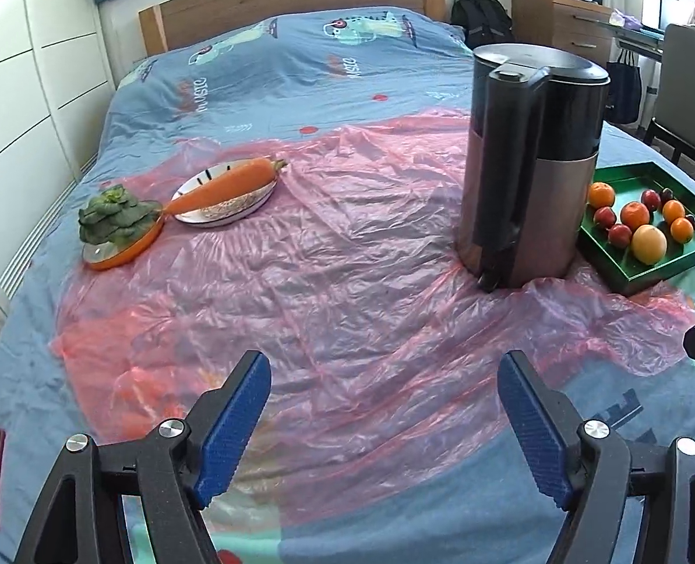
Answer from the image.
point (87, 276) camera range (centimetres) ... 45.6
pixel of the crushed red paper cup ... crushed red paper cup not visible
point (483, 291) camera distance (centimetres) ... 34.6
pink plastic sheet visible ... yes
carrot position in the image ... (227, 188)
